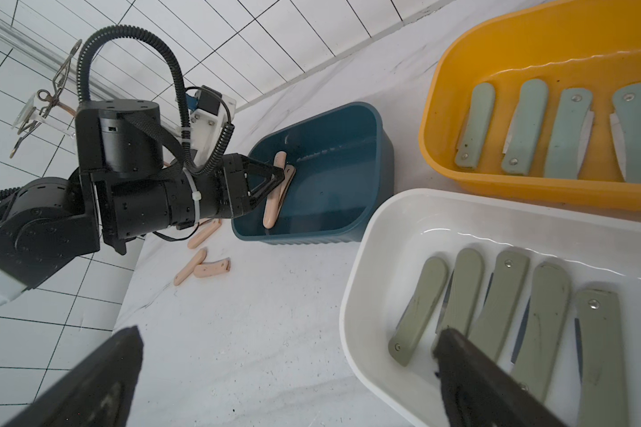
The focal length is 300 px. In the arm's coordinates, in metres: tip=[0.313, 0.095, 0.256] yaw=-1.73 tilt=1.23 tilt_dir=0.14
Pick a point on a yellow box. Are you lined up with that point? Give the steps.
Yellow box: pixel (618, 35)
Spot straight below the gripper: (478, 392)
Gap right in the image ≈ 0.197 m
Gap up in the image ≈ 0.229 m
Image right, in the arm's axes = (cos(yaw), sin(yaw)) = (cos(-1.73), sin(-1.73)) = (-0.159, -0.987)
Image up, in the arm's axes = (-sin(yaw), cos(yaw)) = (0.987, -0.159)
Move = gap right × image right + gap up × image up = 0.197 × (-0.159, -0.987) + 0.229 × (0.987, -0.159) = (0.195, -0.231) m
Goal = tip + move = (0.313, 0.095) + (0.195, -0.231) = (0.508, -0.136) m
Distance to move = √(0.195² + (-0.231)²) = 0.302 m
Lined up (within 0.02 m)? 0.302 ≥ 0.02, so no
